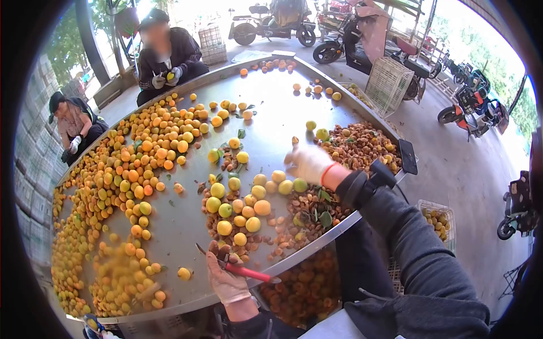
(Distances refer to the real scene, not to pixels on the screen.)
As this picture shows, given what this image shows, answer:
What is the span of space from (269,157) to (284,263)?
1.221 feet

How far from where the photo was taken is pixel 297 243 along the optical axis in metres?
0.451

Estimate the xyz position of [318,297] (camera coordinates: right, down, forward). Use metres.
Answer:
(0.141, 0.461, 0.500)

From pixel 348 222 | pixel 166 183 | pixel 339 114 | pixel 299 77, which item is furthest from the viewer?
pixel 299 77

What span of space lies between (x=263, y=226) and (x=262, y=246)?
6.1 centimetres

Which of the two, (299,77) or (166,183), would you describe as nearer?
(166,183)

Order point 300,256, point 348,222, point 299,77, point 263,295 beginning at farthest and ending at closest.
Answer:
point 299,77
point 263,295
point 348,222
point 300,256

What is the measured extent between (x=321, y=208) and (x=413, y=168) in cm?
44.6

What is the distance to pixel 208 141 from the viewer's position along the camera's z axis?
674 mm

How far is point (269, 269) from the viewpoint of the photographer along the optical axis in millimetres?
372

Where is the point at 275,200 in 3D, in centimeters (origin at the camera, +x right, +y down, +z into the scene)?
(-1.3, 9.4, 55.1)

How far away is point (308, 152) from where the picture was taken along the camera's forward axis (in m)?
0.415

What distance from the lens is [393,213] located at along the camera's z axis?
0.272 metres

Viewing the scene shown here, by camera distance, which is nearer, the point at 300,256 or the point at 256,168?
the point at 300,256

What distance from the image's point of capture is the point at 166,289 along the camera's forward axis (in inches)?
14.26

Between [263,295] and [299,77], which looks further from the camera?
[299,77]

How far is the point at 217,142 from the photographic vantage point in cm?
66.4

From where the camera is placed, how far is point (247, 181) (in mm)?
594

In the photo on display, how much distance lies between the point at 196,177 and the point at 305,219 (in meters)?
0.397

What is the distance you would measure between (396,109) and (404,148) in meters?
1.415

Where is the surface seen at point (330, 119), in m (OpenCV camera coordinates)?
(0.227, -0.229, 0.730)

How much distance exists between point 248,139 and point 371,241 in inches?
22.68

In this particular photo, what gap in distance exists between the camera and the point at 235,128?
2.312ft
